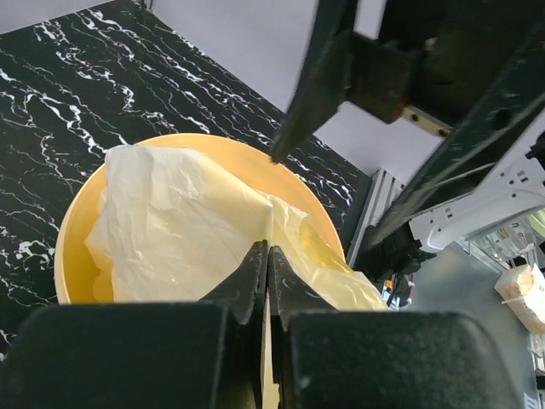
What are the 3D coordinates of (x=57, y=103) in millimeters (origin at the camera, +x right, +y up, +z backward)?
(-359, 173, -546)

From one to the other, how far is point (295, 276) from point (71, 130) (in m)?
0.564

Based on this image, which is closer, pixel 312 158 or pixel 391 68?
pixel 391 68

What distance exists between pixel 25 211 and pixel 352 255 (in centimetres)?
55.2

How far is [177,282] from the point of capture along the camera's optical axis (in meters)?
0.158

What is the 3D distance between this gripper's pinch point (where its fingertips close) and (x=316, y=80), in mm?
108

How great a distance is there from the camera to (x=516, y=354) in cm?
73.4

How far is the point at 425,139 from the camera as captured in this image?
2.572 feet

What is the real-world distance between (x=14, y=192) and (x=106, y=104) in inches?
8.87

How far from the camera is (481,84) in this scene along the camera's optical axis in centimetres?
17.0

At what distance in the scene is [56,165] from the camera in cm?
49.2

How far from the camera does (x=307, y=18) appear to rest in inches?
27.83

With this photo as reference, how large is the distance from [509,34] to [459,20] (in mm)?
23

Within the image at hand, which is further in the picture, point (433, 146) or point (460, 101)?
point (433, 146)

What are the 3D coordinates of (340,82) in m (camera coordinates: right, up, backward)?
(0.044, 0.083, -0.218)

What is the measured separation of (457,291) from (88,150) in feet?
2.647

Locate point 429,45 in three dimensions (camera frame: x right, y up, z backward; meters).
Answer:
(0.089, 0.092, -0.187)

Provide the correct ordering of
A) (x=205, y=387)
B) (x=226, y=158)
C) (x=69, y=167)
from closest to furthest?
(x=205, y=387), (x=226, y=158), (x=69, y=167)

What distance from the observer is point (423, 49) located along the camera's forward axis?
19.1 centimetres

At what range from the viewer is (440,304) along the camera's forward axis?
711 millimetres

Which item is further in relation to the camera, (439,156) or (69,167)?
(69,167)

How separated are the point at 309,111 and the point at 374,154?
0.699m

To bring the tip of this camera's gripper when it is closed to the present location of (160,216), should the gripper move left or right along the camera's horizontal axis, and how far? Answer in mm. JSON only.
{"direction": "left", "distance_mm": 52}

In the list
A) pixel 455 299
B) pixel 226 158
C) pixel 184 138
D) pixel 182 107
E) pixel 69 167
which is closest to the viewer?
pixel 184 138

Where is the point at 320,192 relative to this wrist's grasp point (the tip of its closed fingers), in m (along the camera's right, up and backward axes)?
(0.104, 0.053, -0.575)

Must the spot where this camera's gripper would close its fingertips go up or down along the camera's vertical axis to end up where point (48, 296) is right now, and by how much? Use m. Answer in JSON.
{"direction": "down", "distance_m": 0.091}

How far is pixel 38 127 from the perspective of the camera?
0.510 meters
